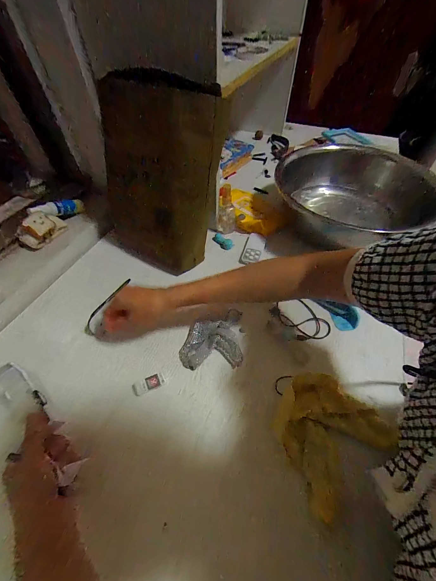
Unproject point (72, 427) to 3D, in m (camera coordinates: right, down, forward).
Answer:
(-0.191, 0.181, 0.316)

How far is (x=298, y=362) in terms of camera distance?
0.414 metres

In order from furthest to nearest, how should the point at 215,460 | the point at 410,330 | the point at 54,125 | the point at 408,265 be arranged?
the point at 54,125 > the point at 215,460 > the point at 410,330 > the point at 408,265

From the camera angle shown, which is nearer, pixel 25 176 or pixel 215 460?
pixel 215 460

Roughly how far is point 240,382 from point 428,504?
0.821 feet

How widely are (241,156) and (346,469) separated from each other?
89.9cm

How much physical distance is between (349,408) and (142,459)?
31.0cm

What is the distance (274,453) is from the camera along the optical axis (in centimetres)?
33.2

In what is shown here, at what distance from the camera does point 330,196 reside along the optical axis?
693mm

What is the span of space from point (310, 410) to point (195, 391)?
7.08 inches

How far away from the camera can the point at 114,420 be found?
0.345 metres

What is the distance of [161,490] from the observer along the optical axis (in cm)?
30.6

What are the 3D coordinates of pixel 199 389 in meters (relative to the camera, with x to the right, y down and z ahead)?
(-0.030, 0.162, 0.387)

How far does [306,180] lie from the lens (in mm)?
688

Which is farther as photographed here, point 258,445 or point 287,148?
point 287,148

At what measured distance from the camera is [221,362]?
413mm

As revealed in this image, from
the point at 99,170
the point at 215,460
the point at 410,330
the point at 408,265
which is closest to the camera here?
the point at 408,265

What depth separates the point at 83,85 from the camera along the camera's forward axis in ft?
1.583

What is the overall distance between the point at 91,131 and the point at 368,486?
31.77 inches

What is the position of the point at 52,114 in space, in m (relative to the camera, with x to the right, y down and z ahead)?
(-0.361, -0.384, 0.545)

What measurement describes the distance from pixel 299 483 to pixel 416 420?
172mm

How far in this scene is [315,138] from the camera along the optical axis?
3.246 ft

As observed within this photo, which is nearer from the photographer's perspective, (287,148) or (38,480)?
(38,480)
